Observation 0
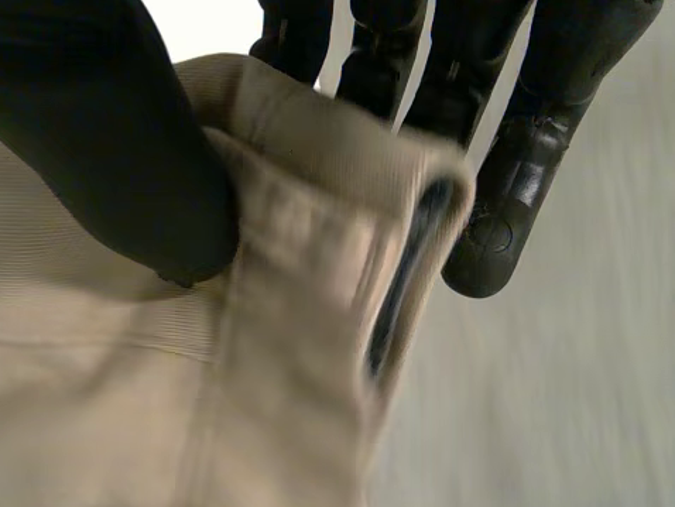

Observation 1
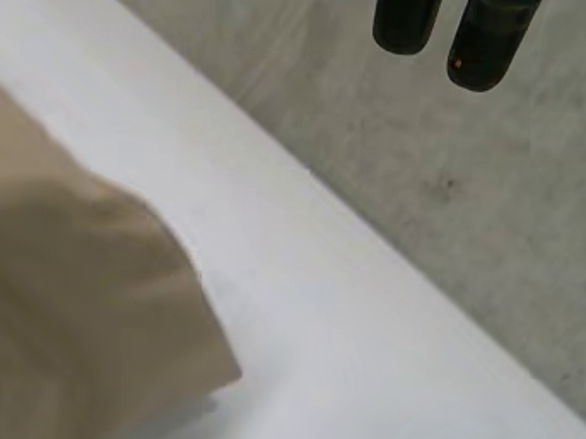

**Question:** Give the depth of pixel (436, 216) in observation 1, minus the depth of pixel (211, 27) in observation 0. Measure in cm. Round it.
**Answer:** 16 centimetres.

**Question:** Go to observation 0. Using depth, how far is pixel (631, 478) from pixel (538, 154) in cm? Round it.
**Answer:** 55 centimetres.

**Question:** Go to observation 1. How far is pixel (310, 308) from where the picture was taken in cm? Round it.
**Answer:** 42 centimetres.

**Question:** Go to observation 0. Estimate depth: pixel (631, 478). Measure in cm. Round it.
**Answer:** 56 centimetres.

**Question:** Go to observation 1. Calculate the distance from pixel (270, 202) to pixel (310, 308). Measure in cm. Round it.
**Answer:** 12 centimetres.

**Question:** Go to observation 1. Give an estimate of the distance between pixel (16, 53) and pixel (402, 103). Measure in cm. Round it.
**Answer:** 34 centimetres.

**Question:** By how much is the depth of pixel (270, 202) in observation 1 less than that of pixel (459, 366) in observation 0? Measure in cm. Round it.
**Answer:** 11 centimetres.

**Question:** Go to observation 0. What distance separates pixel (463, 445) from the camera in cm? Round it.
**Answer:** 62 centimetres.

